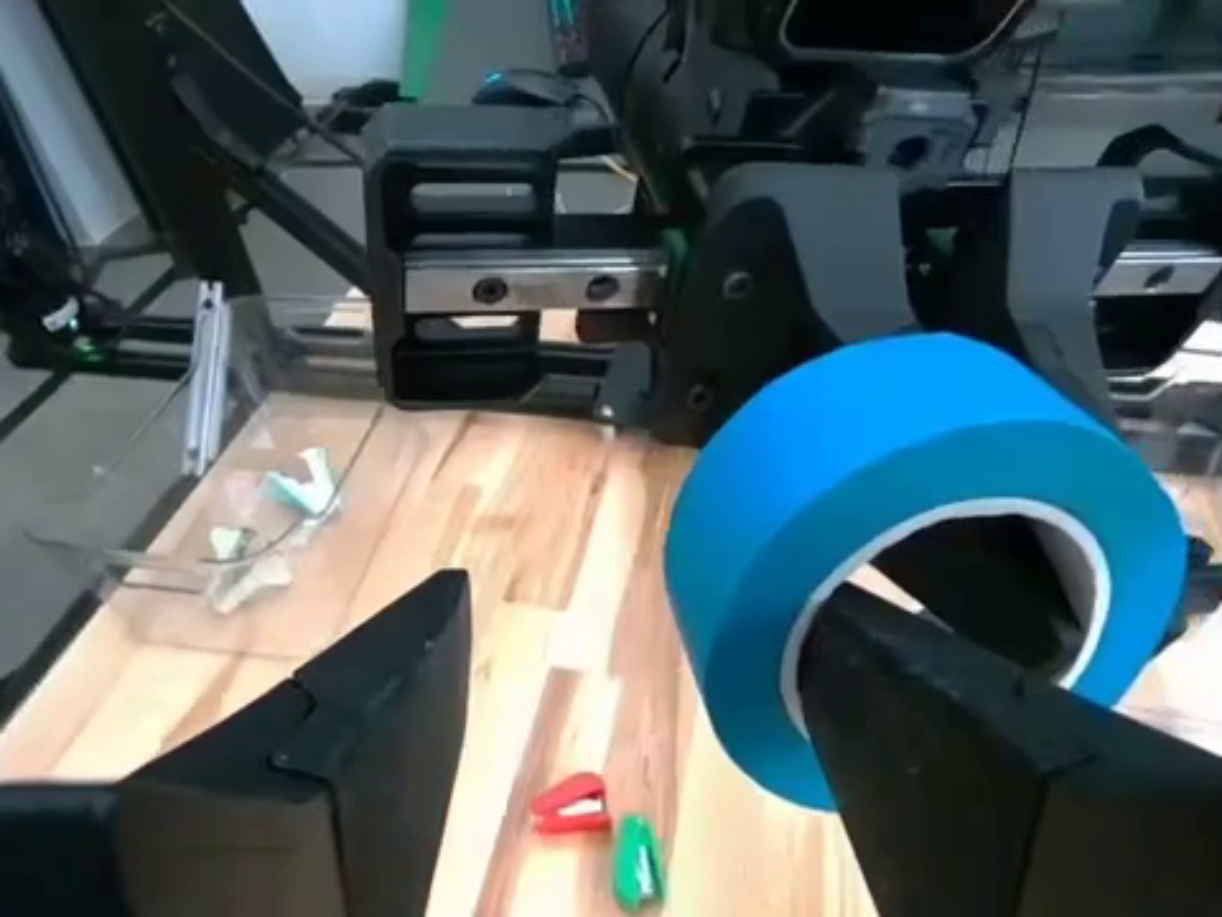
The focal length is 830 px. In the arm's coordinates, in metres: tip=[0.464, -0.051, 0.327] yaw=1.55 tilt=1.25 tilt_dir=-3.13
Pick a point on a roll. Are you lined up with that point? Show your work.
Roll: pixel (917, 520)
Spot straight below the gripper: (641, 599)
Offset right in the image ≈ 0.031 m
Offset up in the image ≈ -0.005 m (as if seen from straight overhead; perspective puts the point's pixel above the landing spot)
Image right, in the arm's axes = (cos(yaw), sin(yaw)) = (cos(1.55), sin(1.55)) = (0.021, 1.000)
Image up, in the arm's axes = (-sin(yaw), cos(yaw)) = (-1.000, 0.021)
Move = offset right × image right + offset up × image up = 0.031 × (0.021, 1.000) + (-0.005) × (-1.000, 0.021) = (0.006, 0.031) m
Target = tip + move = (0.464, -0.051) + (0.006, 0.031) = (0.470, -0.020) m
Distance to move = √(0.006² + 0.031²) = 0.032 m
Lined up (within 0.02 m)? 0.032 ≥ 0.02, so no
